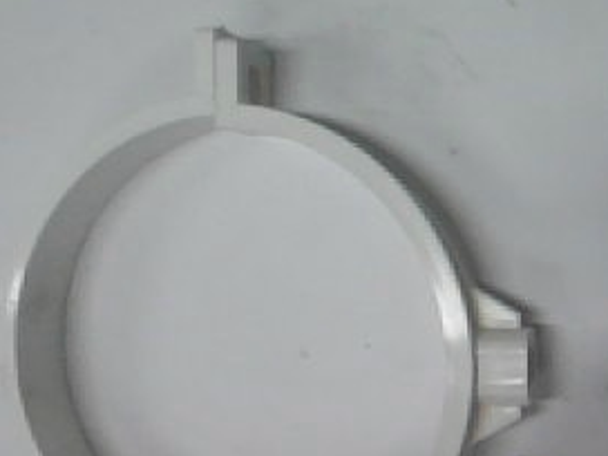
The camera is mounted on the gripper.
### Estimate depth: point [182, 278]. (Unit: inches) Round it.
11 in.

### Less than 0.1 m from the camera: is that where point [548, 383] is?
No.

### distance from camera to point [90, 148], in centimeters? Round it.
27 cm.

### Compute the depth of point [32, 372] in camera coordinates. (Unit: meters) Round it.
0.28 m.

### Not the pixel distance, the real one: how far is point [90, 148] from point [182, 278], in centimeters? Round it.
4 cm.

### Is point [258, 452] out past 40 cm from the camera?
No.

